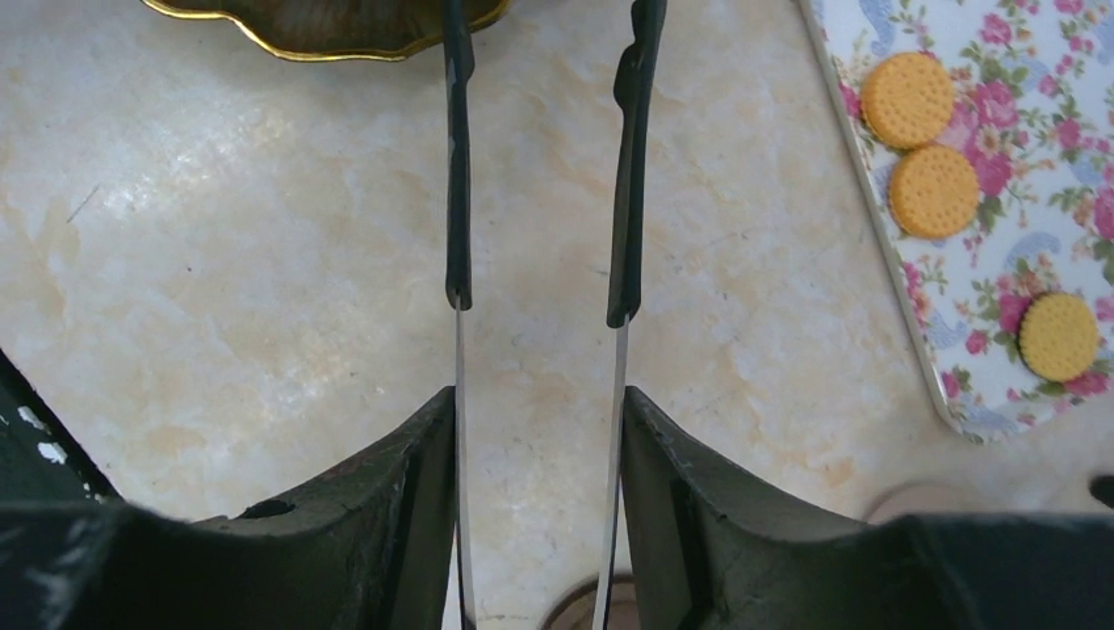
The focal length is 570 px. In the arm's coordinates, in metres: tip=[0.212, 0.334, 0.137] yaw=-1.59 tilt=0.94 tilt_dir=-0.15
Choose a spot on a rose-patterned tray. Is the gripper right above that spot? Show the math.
Rose-patterned tray: at (1022, 51)
Where the gripper would land: (500, 375)
Offset right in the image ~ 0.287 m
Offset up in the image ~ 0.179 m
Image right, in the arm's axes = (cos(yaw), sin(yaw)) = (cos(-1.59), sin(-1.59)) = (-0.019, -1.000)
Image up, in the arm's axes = (-sin(yaw), cos(yaw)) = (1.000, -0.019)
Move = offset right * image right + offset up * image up = 0.287 * (-0.019, -1.000) + 0.179 * (1.000, -0.019) = (0.174, -0.290) m
Target = tip + move = (0.212, 0.334) + (0.174, -0.290) = (0.386, 0.044) m
Distance to move = sqrt(0.174**2 + (-0.290)**2) = 0.338 m
Lined up (within 0.02 m)? 0.338 >= 0.02, so no
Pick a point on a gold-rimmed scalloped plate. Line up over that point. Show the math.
Gold-rimmed scalloped plate: at (304, 29)
Where the gripper would land: (500, 375)
Offset right in the image ~ -0.083 m
Offset up in the image ~ 0.139 m
Image right, in the arm's axes = (cos(yaw), sin(yaw)) = (cos(-1.59), sin(-1.59)) = (-0.019, -1.000)
Image up, in the arm's axes = (-sin(yaw), cos(yaw)) = (1.000, -0.019)
Move = offset right * image right + offset up * image up = -0.083 * (-0.019, -1.000) + 0.139 * (1.000, -0.019) = (0.141, 0.080) m
Target = tip + move = (0.212, 0.334) + (0.141, 0.080) = (0.353, 0.414) m
Distance to move = sqrt(0.141**2 + 0.080**2) = 0.162 m
Already lined up (within 0.02 m)? 0.162 >= 0.02, so no
